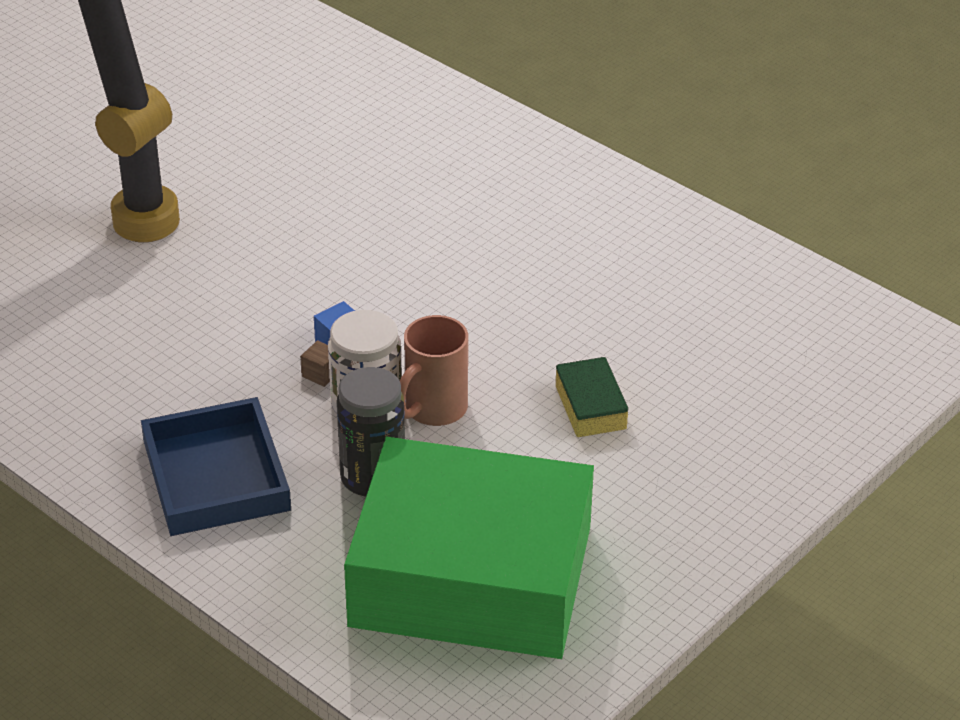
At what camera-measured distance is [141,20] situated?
2892 mm

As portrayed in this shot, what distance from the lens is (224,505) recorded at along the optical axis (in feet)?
7.094

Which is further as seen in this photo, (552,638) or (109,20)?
(109,20)

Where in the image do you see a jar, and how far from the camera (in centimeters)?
(367,423), 213.6 centimeters

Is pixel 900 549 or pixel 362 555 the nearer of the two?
pixel 362 555

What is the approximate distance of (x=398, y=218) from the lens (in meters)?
2.566

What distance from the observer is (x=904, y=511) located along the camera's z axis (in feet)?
10.082

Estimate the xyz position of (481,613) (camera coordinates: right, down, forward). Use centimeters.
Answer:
(0.1, 24.0, 202.6)

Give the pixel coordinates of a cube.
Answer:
(316, 364)

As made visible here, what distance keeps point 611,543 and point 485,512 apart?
0.163 meters

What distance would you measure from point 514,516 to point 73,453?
0.503 m

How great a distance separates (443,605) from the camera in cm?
202.9

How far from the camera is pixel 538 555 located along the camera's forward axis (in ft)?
6.654

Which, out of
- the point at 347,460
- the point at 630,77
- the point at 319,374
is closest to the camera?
the point at 347,460

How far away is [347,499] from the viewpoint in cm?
220.9

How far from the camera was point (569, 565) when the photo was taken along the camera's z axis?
2.019 m

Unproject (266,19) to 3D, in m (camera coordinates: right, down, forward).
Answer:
(-0.289, -0.462, 2.896)

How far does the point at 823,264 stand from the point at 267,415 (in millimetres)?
685

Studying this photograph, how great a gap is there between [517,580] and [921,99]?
2115 mm
